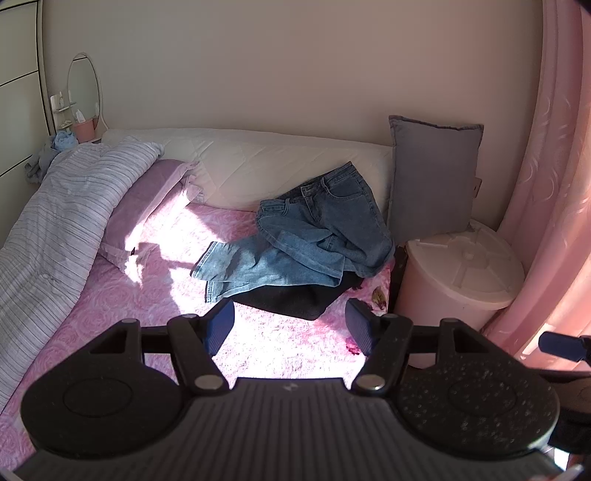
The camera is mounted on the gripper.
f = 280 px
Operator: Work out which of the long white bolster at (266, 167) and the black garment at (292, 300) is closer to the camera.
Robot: black garment
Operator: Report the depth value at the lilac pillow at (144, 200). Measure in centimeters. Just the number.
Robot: 89.5
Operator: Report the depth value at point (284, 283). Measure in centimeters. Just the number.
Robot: 69.8
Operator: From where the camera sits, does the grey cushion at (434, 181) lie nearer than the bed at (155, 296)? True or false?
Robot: False
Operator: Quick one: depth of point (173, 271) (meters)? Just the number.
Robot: 0.799
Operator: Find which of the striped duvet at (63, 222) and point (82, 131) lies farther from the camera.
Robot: point (82, 131)
